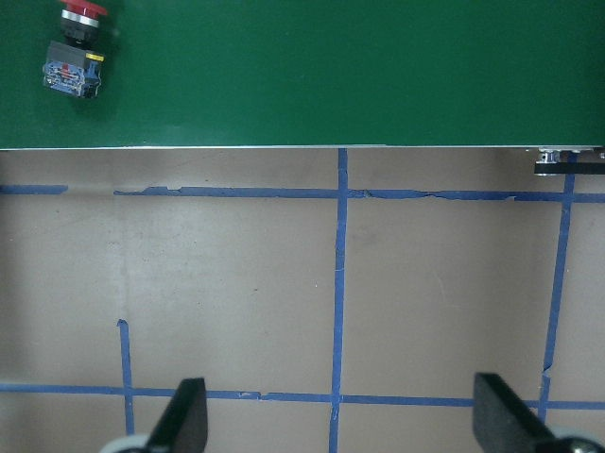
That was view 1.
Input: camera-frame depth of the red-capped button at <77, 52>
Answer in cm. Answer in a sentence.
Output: The red-capped button at <77, 52> is at a depth of 36.8 centimeters.
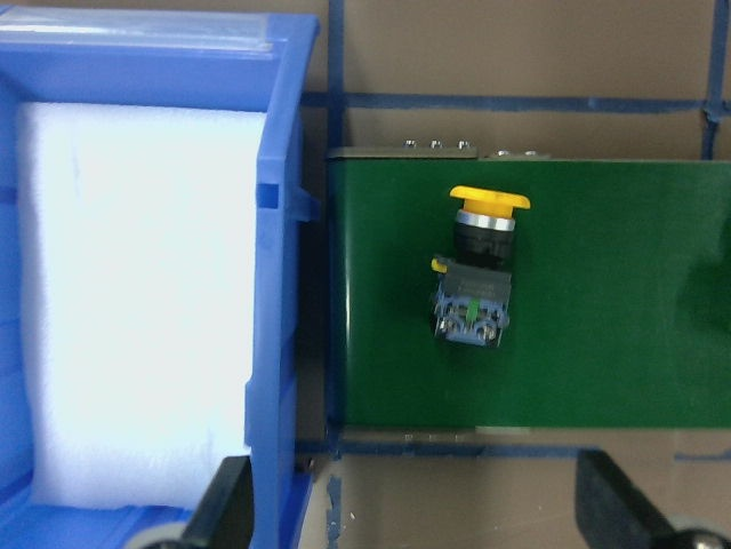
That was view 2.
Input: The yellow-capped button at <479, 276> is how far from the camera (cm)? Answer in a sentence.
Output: Along the camera's viewing axis, the yellow-capped button at <479, 276> is 27.6 centimeters out.
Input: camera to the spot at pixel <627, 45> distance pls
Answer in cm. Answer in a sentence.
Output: The spot at pixel <627, 45> lies at roughly 34.2 centimeters from the camera.
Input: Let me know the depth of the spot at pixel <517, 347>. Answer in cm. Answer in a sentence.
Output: Relative to the camera, the spot at pixel <517, 347> sits at a depth of 28.5 centimeters.
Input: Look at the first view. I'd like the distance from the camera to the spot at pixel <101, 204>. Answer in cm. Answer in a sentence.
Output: The spot at pixel <101, 204> appears at a camera distance of 48.6 centimeters.
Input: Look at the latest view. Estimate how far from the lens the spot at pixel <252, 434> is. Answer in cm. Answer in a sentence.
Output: Measured from the camera, the spot at pixel <252, 434> is 23.1 centimeters away.
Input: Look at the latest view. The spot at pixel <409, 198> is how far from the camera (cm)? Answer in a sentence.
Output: Measured from the camera, the spot at pixel <409, 198> is 27.9 centimeters away.
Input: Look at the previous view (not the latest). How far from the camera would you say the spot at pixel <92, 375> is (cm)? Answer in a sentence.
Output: From where the picture was taken, the spot at pixel <92, 375> is about 52.0 centimeters away.
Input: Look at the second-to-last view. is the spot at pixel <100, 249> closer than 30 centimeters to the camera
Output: no
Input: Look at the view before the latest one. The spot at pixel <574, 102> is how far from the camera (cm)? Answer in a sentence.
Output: The range from the camera to the spot at pixel <574, 102> is 38.0 centimeters.
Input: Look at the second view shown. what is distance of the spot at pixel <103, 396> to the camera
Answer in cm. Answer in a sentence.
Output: In camera coordinates, the spot at pixel <103, 396> has a depth of 33.0 centimeters.
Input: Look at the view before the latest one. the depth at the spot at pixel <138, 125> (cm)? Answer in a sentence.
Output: The spot at pixel <138, 125> is at a depth of 39.6 centimeters.
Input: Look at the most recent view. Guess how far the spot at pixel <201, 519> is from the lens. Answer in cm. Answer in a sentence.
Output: The estimated depth of the spot at pixel <201, 519> from the camera is 11.3 centimeters.
